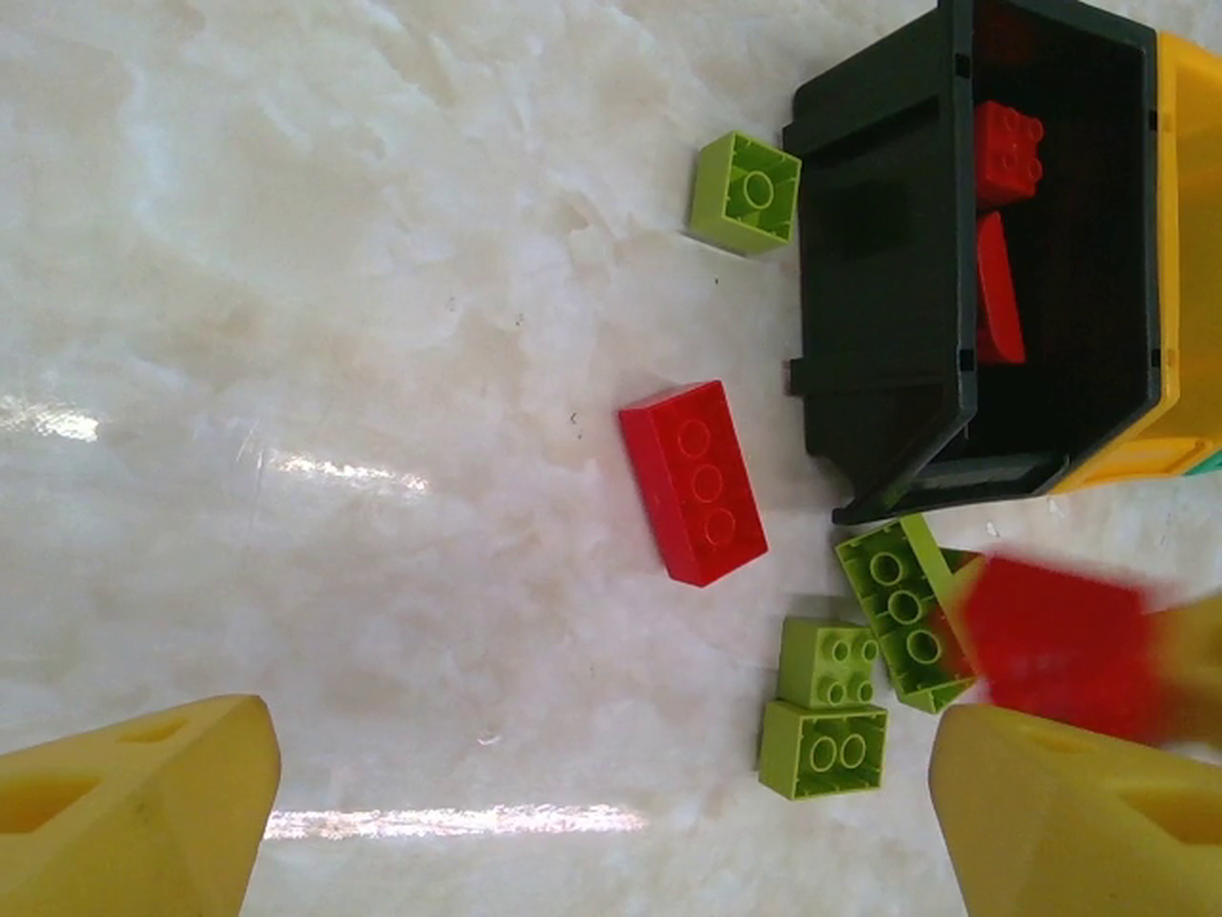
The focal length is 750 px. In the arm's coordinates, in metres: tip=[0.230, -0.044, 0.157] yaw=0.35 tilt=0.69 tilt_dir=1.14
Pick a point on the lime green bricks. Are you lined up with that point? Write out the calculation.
Lime green bricks: at (745, 191)
Going straight down, the gripper lands at: (353, 585)
Error right in the image ≈ 0.125 m
Error up in the image ≈ 0.132 m
Image right, in the arm's axes = (cos(yaw), sin(yaw)) = (cos(0.35), sin(0.35)) = (0.939, 0.343)
Image up, in the arm's axes = (-sin(yaw), cos(yaw)) = (-0.343, 0.939)
Move = error right × image right + error up × image up = 0.125 × (0.939, 0.343) + 0.132 × (-0.343, 0.939) = (0.072, 0.167) m
New position = tip + move = (0.230, -0.044) + (0.072, 0.167) = (0.302, 0.123) m
Distance to move = √(0.072² + 0.167²) = 0.182 m
Lined up (within 0.02 m)? 0.182 ≥ 0.02, so no
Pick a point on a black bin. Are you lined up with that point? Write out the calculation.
Black bin: at (869, 249)
Going straight down, the gripper lands at: (353, 585)
Error right in the image ≈ 0.166 m
Error up in the image ≈ 0.113 m
Image right, in the arm's axes = (cos(yaw), sin(yaw)) = (cos(0.35), sin(0.35)) = (0.939, 0.343)
Image up, in the arm's axes = (-sin(yaw), cos(yaw)) = (-0.343, 0.939)
Move = error right × image right + error up × image up = 0.166 × (0.939, 0.343) + 0.113 × (-0.343, 0.939) = (0.117, 0.163) m
New position = tip + move = (0.230, -0.044) + (0.117, 0.163) = (0.347, 0.119) m
Distance to move = √(0.117² + 0.163²) = 0.201 m
Lined up (within 0.02 m)? 0.201 ≥ 0.02, so no
